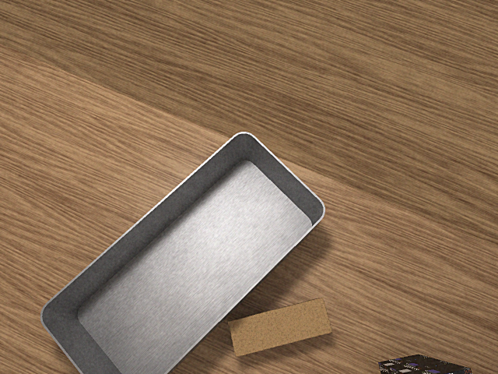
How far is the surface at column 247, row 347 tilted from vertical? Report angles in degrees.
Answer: 90
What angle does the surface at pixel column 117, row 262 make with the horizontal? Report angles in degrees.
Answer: 90
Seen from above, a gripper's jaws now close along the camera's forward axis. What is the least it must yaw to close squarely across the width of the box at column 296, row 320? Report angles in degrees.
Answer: 14
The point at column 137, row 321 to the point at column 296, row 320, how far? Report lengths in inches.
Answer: 9
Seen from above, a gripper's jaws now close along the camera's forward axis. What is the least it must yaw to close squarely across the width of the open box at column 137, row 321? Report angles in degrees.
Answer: 44
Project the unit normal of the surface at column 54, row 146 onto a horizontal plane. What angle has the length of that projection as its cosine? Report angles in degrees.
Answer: 90
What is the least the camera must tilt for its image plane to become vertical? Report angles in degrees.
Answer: 74
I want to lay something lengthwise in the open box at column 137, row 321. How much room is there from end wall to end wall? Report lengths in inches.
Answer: 13
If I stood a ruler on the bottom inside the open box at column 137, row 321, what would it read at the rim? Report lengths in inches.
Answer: 4
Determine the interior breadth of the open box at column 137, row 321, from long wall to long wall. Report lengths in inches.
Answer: 6
